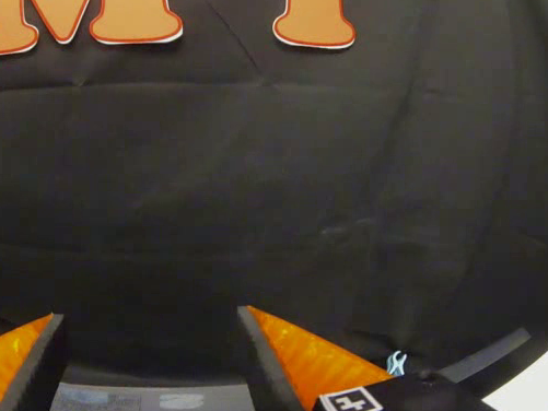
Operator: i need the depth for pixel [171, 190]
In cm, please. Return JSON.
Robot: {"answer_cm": 65.2}
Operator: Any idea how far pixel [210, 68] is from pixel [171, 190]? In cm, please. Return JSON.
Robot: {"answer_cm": 27.0}
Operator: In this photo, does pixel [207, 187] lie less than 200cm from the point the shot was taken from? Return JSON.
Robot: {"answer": true}
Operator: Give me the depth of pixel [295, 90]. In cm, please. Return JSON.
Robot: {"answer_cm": 62.2}
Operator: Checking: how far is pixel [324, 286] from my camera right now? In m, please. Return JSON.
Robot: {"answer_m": 0.858}
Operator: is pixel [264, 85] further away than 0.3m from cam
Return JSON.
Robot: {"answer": true}
